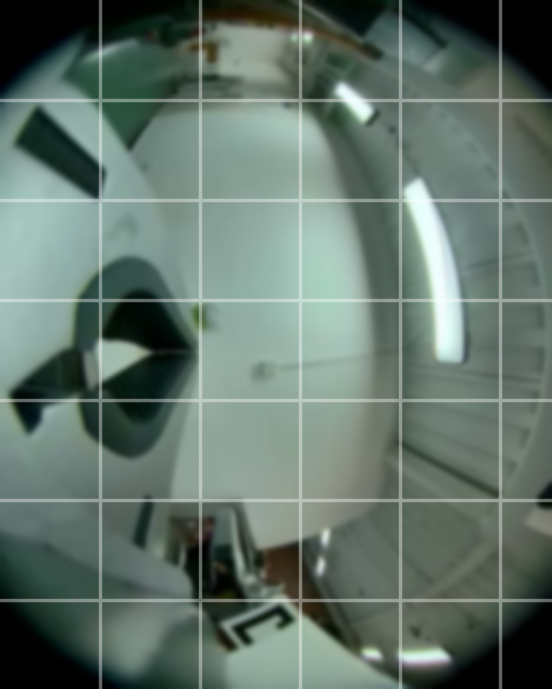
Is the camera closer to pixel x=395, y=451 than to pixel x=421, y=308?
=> No.
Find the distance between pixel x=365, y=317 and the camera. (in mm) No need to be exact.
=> 1140 mm.
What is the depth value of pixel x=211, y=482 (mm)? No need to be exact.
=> 887 mm.
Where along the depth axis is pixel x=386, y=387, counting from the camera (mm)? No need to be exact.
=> 1214 mm.
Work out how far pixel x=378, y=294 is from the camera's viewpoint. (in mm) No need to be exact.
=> 1177 mm.
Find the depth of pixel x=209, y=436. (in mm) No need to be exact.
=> 885 mm.
